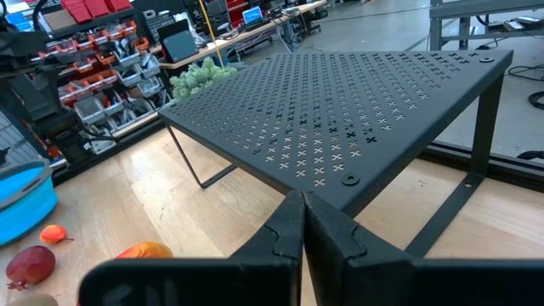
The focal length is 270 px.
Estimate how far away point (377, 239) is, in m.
0.065
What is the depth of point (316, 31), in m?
4.678
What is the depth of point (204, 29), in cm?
283.7
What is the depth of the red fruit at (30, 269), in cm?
35.5
